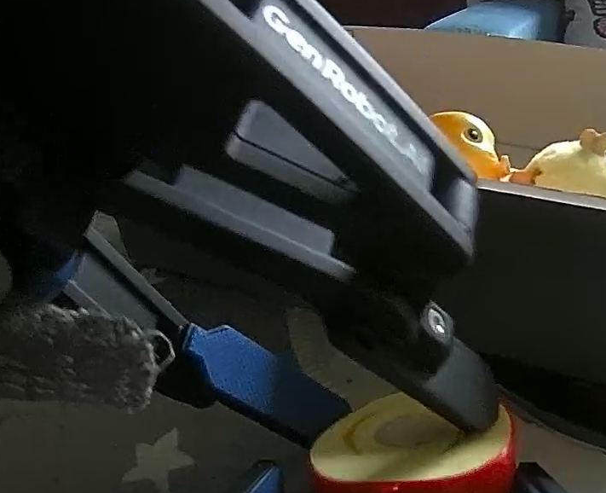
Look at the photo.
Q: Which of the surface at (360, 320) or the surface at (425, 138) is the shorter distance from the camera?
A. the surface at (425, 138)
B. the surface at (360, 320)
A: A. the surface at (425, 138)
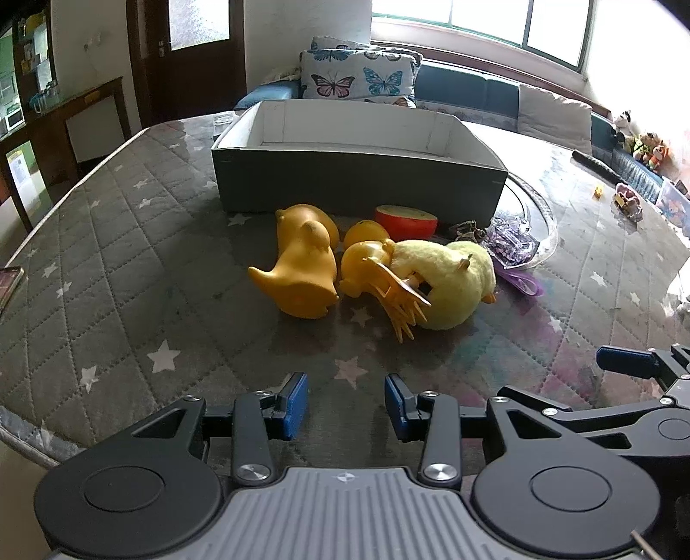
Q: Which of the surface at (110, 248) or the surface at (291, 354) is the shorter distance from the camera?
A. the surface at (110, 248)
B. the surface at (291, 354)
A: B. the surface at (291, 354)
